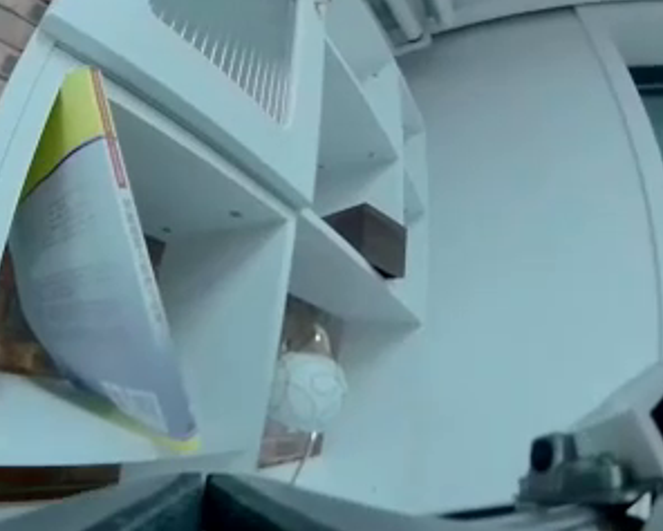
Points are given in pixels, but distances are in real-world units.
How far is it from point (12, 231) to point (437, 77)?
175.4cm

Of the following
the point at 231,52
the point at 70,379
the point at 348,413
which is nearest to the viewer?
the point at 70,379

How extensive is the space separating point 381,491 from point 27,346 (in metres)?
0.98

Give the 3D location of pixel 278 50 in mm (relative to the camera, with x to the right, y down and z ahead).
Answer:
(-46, -256, 379)

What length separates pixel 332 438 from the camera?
0.98m

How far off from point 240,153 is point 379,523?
0.29 m

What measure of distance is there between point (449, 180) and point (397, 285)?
75.6 centimetres

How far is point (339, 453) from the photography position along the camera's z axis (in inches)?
37.92

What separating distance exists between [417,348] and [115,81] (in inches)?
37.79

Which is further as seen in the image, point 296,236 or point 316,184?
point 316,184

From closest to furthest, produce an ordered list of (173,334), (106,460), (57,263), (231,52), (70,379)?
(106,460), (57,263), (70,379), (231,52), (173,334)

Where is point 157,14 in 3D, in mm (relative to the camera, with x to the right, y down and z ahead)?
(-121, -213, 224)

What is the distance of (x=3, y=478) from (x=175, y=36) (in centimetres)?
57.9

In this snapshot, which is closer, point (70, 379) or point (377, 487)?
point (70, 379)

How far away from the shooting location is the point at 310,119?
40.1 centimetres

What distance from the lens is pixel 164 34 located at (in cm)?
21.5

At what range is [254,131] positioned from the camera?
0.30m

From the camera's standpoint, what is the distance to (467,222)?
1.26 m

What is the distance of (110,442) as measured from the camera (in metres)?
0.17

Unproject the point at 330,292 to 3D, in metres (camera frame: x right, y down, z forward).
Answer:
(-0.001, 0.059, 0.772)

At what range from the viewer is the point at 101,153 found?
0.532ft

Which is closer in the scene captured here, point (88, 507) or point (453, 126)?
point (88, 507)

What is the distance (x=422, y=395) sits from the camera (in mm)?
969
